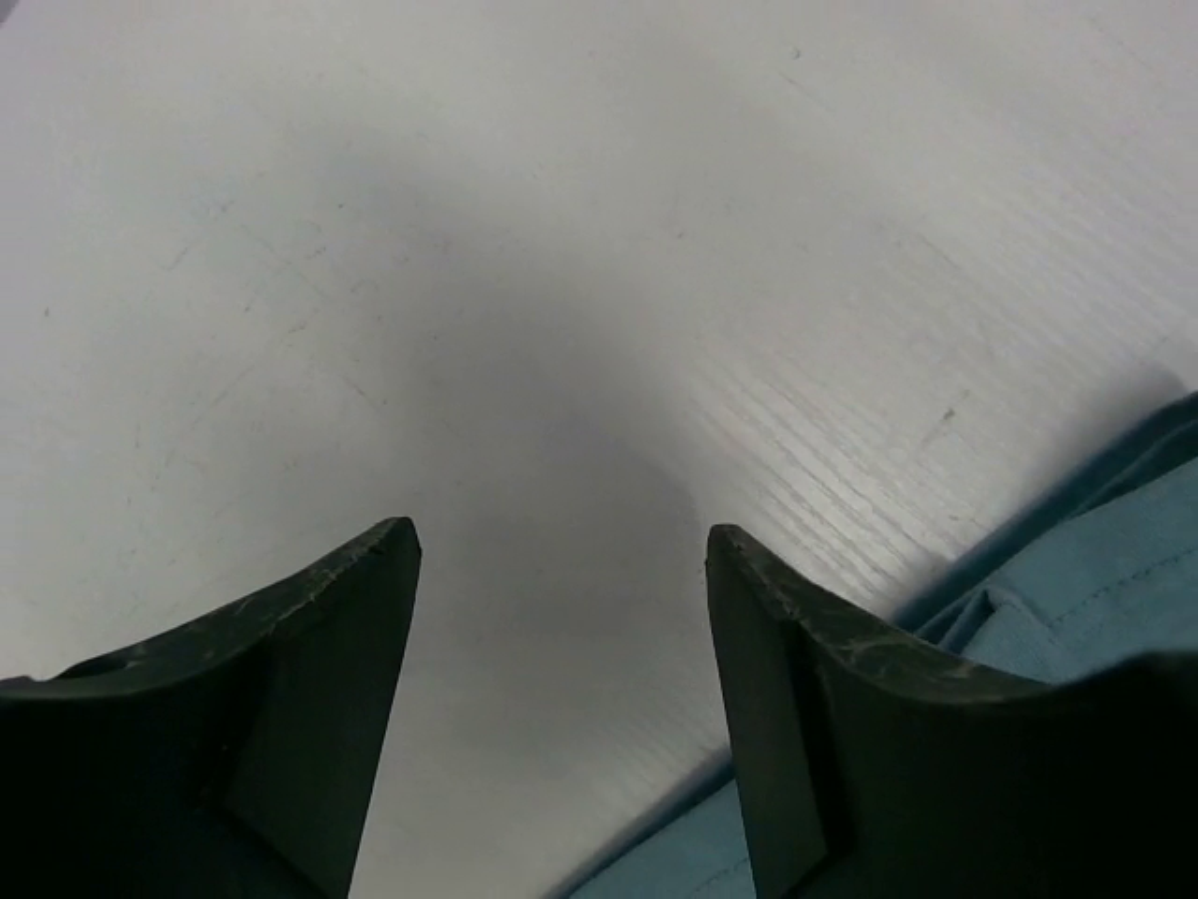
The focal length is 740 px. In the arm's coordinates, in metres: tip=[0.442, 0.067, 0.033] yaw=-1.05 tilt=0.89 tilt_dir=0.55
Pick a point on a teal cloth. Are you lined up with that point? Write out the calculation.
Teal cloth: pixel (1075, 589)
Where the gripper would land if lowered vertically: (563, 532)
Gap right in the picture: about 0.107 m
Gap up in the picture: about -0.011 m
Picture right, in the arm's axes = (cos(yaw), sin(yaw)) = (cos(-1.05), sin(-1.05)) = (0.498, -0.867)
Picture up, in the arm's axes = (-sin(yaw), cos(yaw)) = (0.867, 0.498)
Move = gap right * picture right + gap up * picture up = 0.107 * (0.498, -0.867) + (-0.011) * (0.867, 0.498) = (0.044, -0.098) m
Goal = tip + move = (0.442, 0.067) + (0.044, -0.098) = (0.486, -0.031) m
Distance to move = sqrt(0.044^2 + (-0.098)^2) = 0.107 m
Lined up (within 0.02 m)? 0.107 >= 0.02, so no
